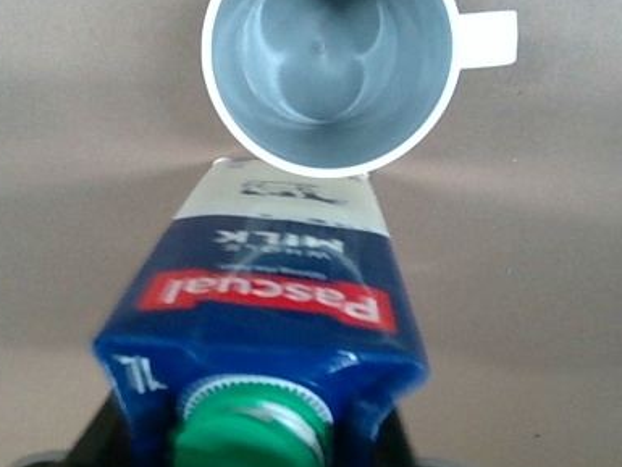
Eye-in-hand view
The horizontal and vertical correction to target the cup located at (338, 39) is 3 cm right and 13 cm up.
